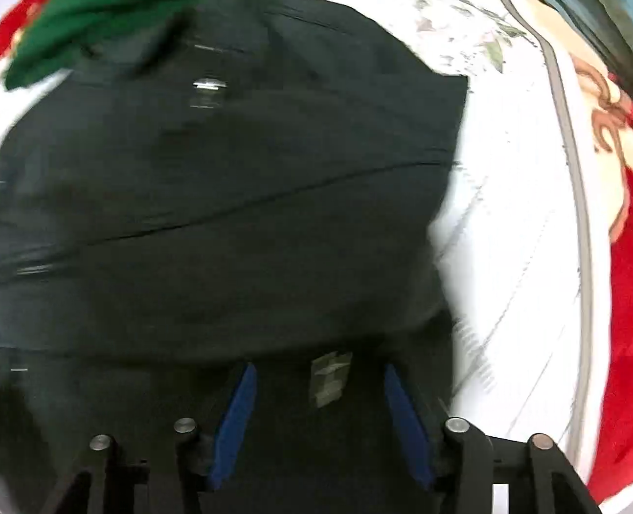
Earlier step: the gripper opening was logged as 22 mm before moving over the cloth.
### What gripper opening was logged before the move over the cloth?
22 mm

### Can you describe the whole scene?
A dark garment is spread out on a white cloth with a floral print and a grey-brown stripe near its edge. Green fabric lies at the top left, and red and cream patterned fabric shows on the right. A black gripper with two blue fingers reaches in from the bottom.

### Give me the direct distance from the jacket seen at (205, 191) to the point seen at (330, 380). Roughly is fine.
Roughly 10 cm.

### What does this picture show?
A gripper with two blue-tipped fingers is held over a dark piece of clothing laid on white fabric.

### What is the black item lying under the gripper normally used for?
It looks like a garment, which is normally worn on the body.

### camera to the jacket seen at (205, 191) distance pls
Roughly is fine.
Roughly 12 cm.

